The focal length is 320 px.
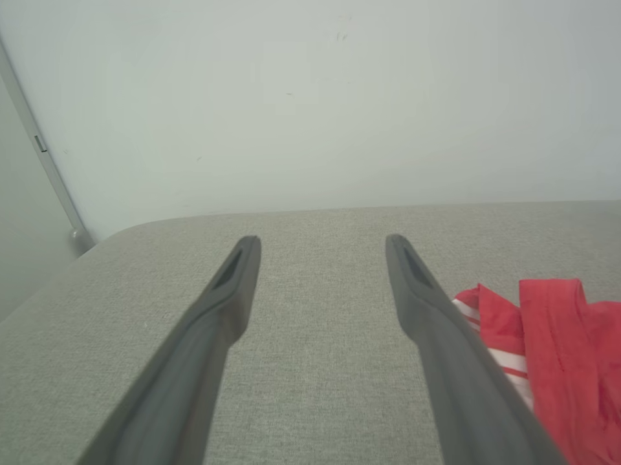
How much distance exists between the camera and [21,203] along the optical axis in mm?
676

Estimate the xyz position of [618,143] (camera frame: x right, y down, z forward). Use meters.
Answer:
(0.638, -0.184, 0.583)

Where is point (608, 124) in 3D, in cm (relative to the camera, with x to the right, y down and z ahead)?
(60.0, -21.8, 56.7)

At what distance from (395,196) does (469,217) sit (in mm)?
275

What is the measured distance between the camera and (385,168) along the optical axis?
66.6 cm

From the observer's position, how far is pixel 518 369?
196 mm

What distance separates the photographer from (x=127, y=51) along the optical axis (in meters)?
0.61

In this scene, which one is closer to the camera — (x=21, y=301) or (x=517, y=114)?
(x=517, y=114)

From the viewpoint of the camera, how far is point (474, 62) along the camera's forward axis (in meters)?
0.55

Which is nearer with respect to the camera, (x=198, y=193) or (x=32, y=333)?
(x=32, y=333)

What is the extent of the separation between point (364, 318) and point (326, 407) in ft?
0.28

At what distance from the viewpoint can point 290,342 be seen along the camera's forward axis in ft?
0.89

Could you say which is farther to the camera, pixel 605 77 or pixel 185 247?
pixel 605 77

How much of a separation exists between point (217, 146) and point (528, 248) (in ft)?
1.97

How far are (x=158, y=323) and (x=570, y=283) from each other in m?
0.34

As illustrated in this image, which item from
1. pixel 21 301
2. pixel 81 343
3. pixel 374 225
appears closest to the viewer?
pixel 81 343

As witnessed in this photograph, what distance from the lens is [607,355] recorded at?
186mm

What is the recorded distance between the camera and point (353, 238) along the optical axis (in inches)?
16.12

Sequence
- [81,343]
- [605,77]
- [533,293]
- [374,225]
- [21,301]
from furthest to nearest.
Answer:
[21,301] → [605,77] → [374,225] → [81,343] → [533,293]

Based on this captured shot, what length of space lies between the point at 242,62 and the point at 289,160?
0.20 metres

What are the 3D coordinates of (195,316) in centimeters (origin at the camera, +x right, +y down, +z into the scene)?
(-2.7, 2.0, 7.7)

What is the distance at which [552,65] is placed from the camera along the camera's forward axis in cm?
53.1
